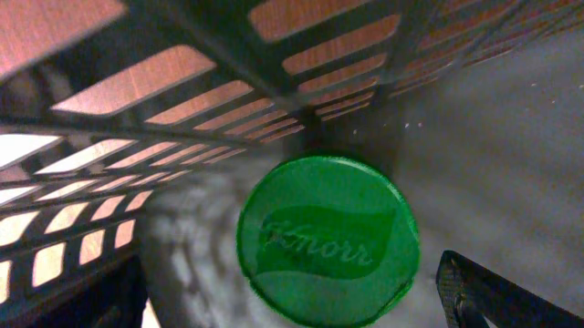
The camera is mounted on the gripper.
> Which one is more distant from the lens: the surface at column 326, row 306 or the surface at column 425, row 304?
a: the surface at column 425, row 304
b: the surface at column 326, row 306
a: the surface at column 425, row 304
> What distance separates the surface at column 429, row 138 from the surface at column 104, row 293?
a: 0.040 m
b: 0.106 m
c: 0.172 m
d: 0.065 m
c: 0.172 m
> Can you see whether the surface at column 429, row 138 or the surface at column 252, row 119 is farther from the camera?
a: the surface at column 429, row 138
b: the surface at column 252, row 119
a: the surface at column 429, row 138
> At what distance from the camera does the surface at column 246, row 120 appear?
a: 0.188 m
b: 0.114 m
c: 0.310 m
d: 0.510 m
b: 0.114 m
> Check if the surface at column 539, row 211 is closer to camera than the surface at column 104, row 293.
a: Yes
b: No
b: No
> Not the pixel distance, the real one: how far is the surface at column 326, row 306 from the surface at column 246, row 120?
a: 0.157 m
b: 0.337 m
c: 0.073 m
c: 0.073 m
